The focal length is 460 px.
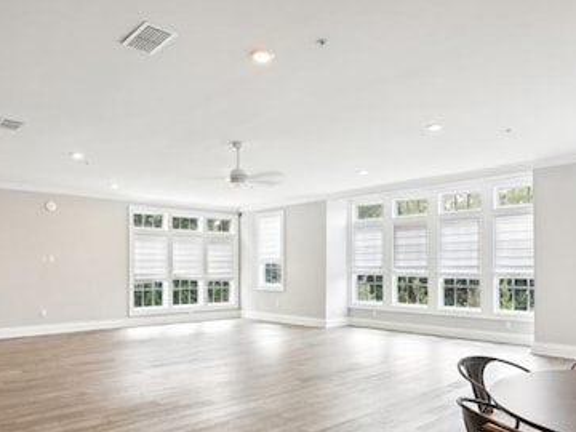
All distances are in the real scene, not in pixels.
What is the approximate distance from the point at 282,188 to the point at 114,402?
5.76m

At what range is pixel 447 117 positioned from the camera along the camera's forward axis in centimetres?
498

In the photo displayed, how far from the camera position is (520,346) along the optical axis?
7.21 meters

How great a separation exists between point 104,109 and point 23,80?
0.81 metres

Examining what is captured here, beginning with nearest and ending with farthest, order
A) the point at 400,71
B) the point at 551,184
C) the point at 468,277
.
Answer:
1. the point at 400,71
2. the point at 551,184
3. the point at 468,277

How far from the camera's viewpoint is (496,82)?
403 cm

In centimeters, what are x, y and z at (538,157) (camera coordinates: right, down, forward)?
(359, -81, 671)

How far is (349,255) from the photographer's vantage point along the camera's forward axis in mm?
10224

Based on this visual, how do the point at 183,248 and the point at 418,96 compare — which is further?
the point at 183,248

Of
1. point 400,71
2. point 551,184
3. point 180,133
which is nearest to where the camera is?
point 400,71

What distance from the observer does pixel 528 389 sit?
7.12 feet

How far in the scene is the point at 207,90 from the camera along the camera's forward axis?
4207mm

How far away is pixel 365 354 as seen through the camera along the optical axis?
668cm

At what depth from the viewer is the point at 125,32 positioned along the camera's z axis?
10.7ft

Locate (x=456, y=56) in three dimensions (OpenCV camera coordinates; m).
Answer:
(1.26, -1.17, 3.57)

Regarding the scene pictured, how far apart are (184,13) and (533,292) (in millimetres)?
6615

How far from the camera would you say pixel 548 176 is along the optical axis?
683 cm

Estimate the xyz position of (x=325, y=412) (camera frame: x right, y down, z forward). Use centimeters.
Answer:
(35, 179, 404)

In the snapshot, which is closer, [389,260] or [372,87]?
[372,87]

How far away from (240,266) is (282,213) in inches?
78.0

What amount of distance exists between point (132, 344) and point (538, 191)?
6.88m

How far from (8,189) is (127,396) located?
5763 millimetres

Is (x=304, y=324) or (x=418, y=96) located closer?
(x=418, y=96)
